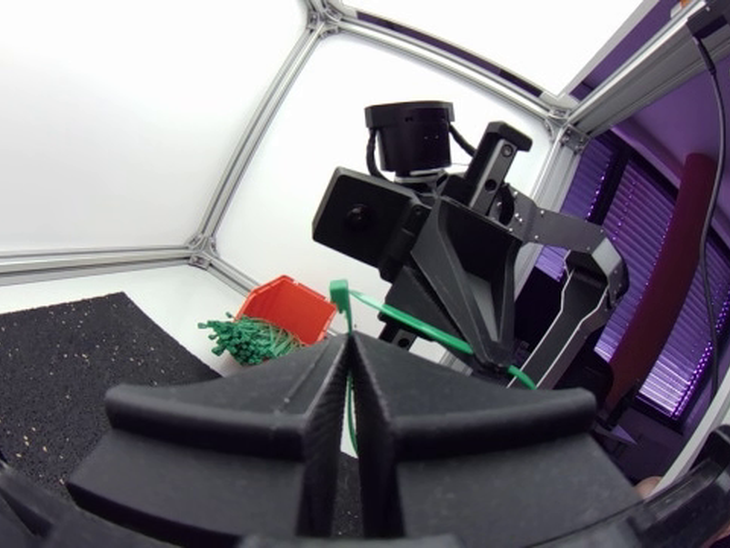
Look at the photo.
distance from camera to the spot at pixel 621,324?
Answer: 217.8 centimeters
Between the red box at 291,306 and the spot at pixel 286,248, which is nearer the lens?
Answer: the red box at 291,306
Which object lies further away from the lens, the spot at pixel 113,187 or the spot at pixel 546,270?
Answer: the spot at pixel 546,270
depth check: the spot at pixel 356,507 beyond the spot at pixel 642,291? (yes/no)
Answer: no
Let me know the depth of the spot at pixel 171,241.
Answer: 77.0 centimeters
